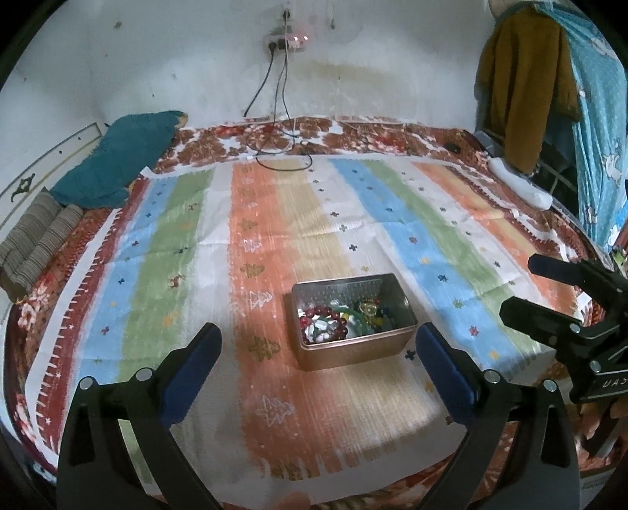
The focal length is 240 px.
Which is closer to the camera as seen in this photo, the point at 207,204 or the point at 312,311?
the point at 312,311

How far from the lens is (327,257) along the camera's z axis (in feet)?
1.413

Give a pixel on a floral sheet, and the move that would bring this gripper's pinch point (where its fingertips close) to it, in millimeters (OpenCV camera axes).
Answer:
[353,137], offset (151, -548, 792)

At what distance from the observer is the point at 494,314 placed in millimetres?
343

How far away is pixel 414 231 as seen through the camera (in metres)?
0.503

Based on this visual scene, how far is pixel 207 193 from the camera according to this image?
56.8 centimetres

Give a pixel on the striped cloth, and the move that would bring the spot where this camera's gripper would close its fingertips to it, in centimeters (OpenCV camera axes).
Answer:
(275, 242), offset (-7.9, -6.5, 31.8)

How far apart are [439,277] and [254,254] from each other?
0.337 m

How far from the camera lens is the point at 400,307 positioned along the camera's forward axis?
30.1 cm

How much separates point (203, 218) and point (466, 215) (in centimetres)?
68.9

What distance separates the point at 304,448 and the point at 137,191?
75.7 centimetres

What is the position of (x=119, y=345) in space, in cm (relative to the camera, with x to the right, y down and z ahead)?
(-29.4, 12.9, 24.9)

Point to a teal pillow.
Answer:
(117, 164)

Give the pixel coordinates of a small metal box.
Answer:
(353,352)

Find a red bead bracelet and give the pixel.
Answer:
(323, 322)

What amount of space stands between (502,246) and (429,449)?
0.536 m

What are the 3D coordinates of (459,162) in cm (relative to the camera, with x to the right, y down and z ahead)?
(67.2, -45.7, 93.7)

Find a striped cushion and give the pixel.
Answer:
[32,240]

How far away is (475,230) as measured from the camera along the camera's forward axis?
0.538 metres

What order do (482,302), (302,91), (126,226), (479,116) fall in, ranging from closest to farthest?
1. (482,302)
2. (126,226)
3. (302,91)
4. (479,116)

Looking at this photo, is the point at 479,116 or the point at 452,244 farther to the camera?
the point at 479,116

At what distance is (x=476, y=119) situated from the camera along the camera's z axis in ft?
3.511

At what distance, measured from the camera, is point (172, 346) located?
27.0cm
